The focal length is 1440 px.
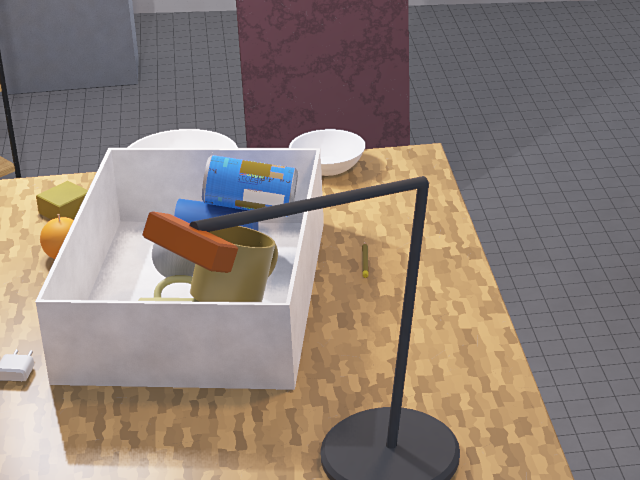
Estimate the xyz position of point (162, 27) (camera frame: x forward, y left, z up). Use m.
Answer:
(4.735, 0.519, 0.700)

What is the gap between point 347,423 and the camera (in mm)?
1627

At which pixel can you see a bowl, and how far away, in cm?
(332, 149), 223.7 cm

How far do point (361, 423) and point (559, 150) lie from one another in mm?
2348

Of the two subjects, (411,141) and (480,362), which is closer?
(480,362)

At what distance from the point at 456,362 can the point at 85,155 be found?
236.8cm

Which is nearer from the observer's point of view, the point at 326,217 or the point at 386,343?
the point at 386,343

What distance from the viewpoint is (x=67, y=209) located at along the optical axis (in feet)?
6.84

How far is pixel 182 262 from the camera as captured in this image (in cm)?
181.0

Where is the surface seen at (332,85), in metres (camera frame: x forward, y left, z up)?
(3.335, -0.029, 0.358)

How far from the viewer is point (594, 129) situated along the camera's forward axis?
3953 millimetres

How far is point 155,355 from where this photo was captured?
1.71m

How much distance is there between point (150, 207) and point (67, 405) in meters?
0.44

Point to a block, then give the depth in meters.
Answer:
(61,201), 2.083 meters

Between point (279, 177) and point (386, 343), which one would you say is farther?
point (279, 177)

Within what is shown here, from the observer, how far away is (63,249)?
178.9 centimetres

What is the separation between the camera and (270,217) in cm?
130.5

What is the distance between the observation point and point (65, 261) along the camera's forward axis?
179.6cm

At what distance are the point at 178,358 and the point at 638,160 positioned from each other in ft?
7.65
